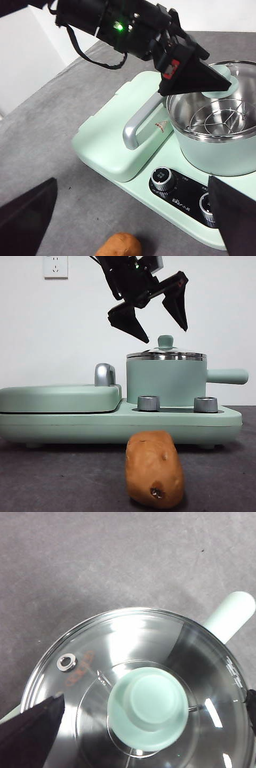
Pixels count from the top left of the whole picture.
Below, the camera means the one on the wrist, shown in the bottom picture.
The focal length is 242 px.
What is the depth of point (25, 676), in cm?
30.0
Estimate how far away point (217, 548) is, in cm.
43.3
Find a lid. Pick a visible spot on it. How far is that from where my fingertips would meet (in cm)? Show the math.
Where the fingertips would meet: pixel (157, 698), depth: about 12.3 cm
Lid: pixel (136, 693), depth: about 12.6 cm
Forward = object depth - fingertip depth = 12.6 - 12.3 = 0.3 cm
Right of the fingertips: about -1.1 cm
Down from the fingertips: about -0.1 cm
Total distance = sqrt(forward^2 + right^2 + down^2) = sqrt(0.3^2 + (-1.1)^2 + (-0.1)^2) = 1.1 cm
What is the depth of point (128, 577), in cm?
38.1
